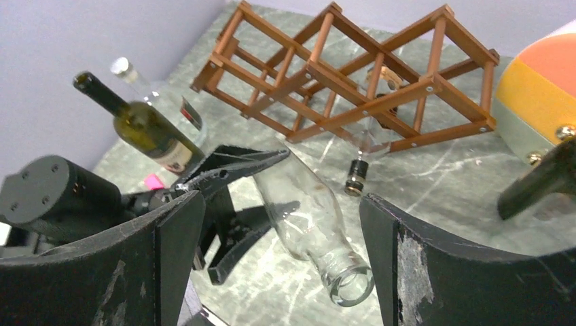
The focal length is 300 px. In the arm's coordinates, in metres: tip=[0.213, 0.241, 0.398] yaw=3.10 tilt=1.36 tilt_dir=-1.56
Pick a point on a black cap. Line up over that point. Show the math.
Black cap: at (356, 174)
Spot straight below the gripper: (311, 237)
Error right in the image ~ 0.037 m
Error up in the image ~ 0.146 m
Image right, in the arm's axes = (cos(yaw), sin(yaw)) = (cos(3.10), sin(3.10)) = (-0.999, 0.042)
Image up, in the arm's axes = (-sin(yaw), cos(yaw)) = (-0.042, -0.999)
Move = error right * image right + error up * image up = 0.037 * (-0.999, 0.042) + 0.146 * (-0.042, -0.999) = (-0.043, -0.144) m
New position = tip + move = (0.213, 0.241) + (-0.043, -0.144) = (0.170, 0.097) m
Length of the move = sqrt((-0.043)**2 + (-0.144)**2) = 0.150 m
Lined up before moving (within 0.02 m)? 0.150 >= 0.02, so no
